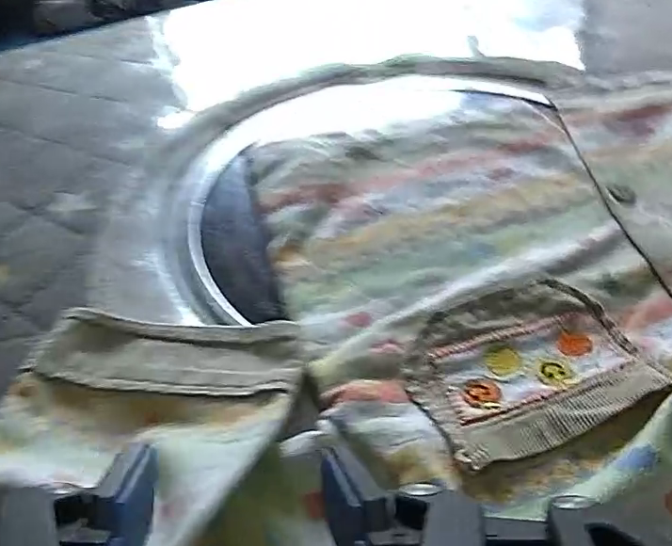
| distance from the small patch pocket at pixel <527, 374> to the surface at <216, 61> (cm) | 33.0 |
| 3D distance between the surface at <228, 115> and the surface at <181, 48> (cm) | 13.2 |
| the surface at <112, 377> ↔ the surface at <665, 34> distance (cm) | 45.5 |
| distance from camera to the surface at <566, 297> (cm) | 25.9 |
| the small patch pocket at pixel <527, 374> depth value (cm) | 23.3 |
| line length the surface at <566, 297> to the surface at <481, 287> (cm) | 3.4 |
